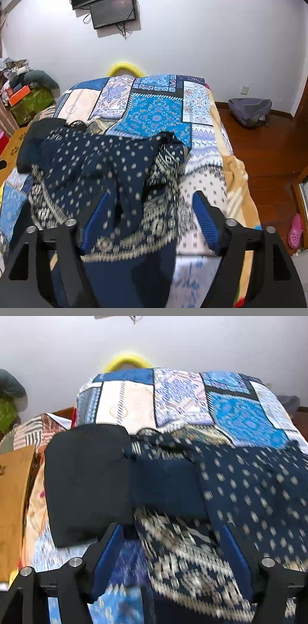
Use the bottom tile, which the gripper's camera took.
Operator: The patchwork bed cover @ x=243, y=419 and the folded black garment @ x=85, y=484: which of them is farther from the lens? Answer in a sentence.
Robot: Comparing how far the patchwork bed cover @ x=243, y=419 and the folded black garment @ x=85, y=484 are from the camera, the farther is the patchwork bed cover.
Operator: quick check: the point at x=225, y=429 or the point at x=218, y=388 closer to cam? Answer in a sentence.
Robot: Between the point at x=218, y=388 and the point at x=225, y=429, the nearer to the camera turns out to be the point at x=225, y=429.
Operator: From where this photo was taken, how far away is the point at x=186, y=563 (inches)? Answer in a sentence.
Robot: In camera coordinates, the point at x=186, y=563 has a depth of 8.9 in.
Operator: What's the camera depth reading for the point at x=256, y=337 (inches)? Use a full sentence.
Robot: The distance between the camera and the point at x=256, y=337 comes out to 39.1 in.
